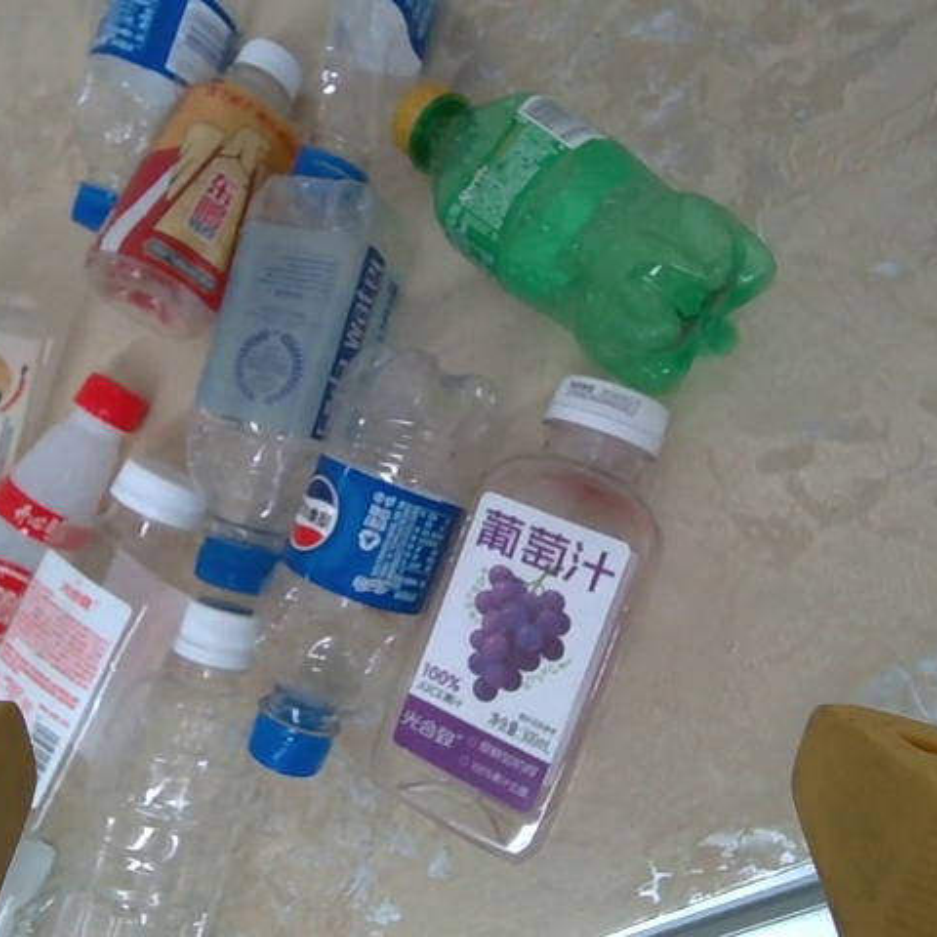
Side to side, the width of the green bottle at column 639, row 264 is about 59 mm.
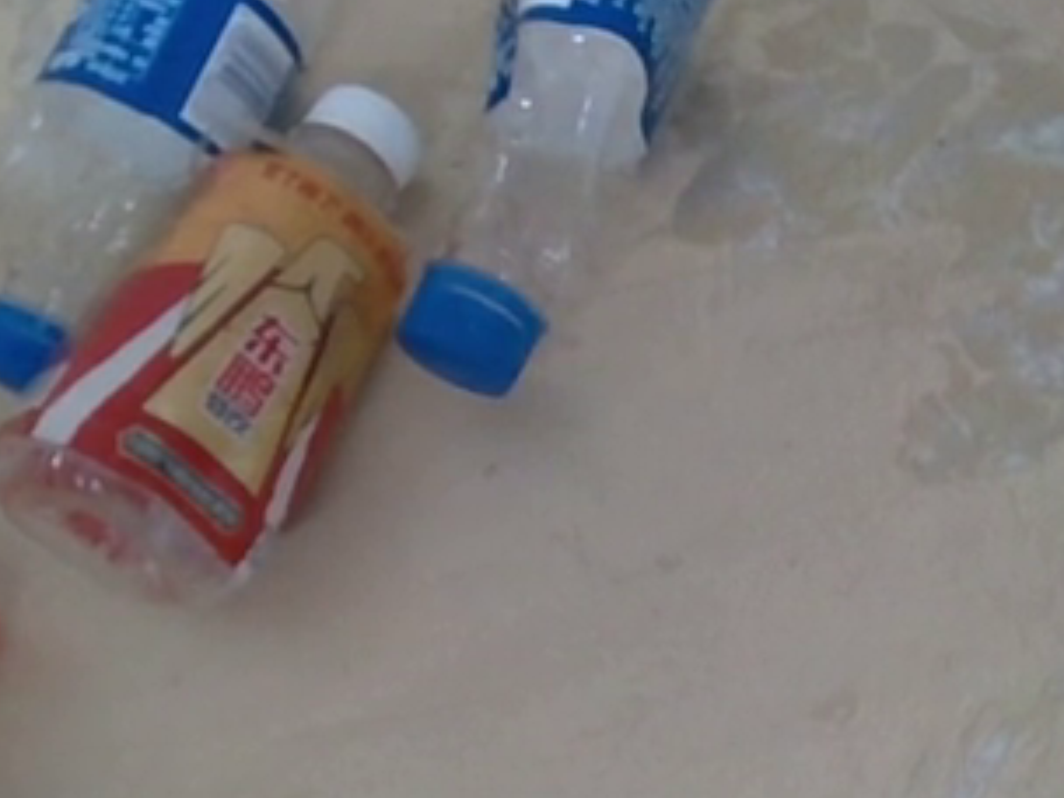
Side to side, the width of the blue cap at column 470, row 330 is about 28 mm.
